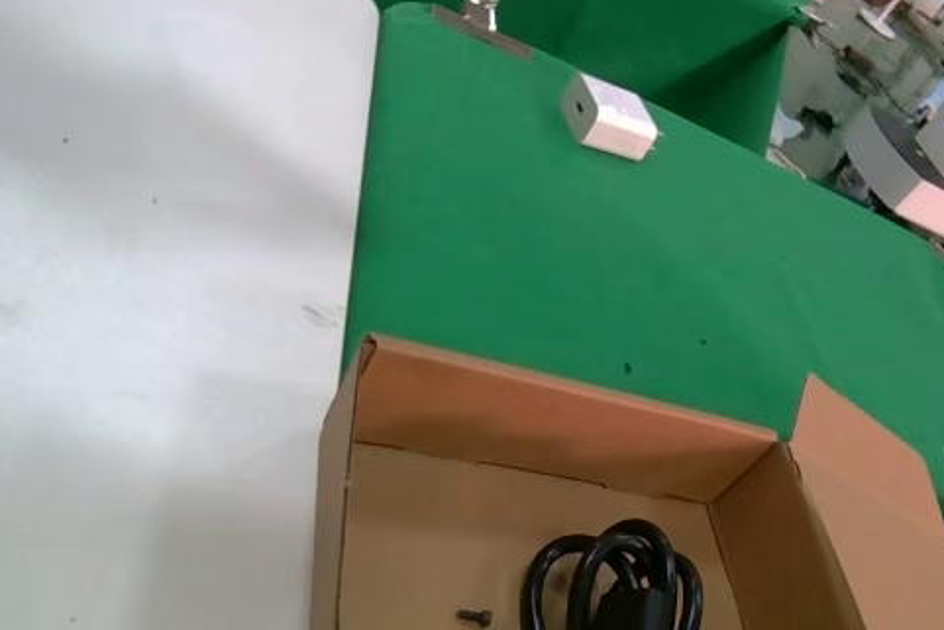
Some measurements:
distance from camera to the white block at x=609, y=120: 50 centimeters
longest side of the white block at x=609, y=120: 7 centimeters
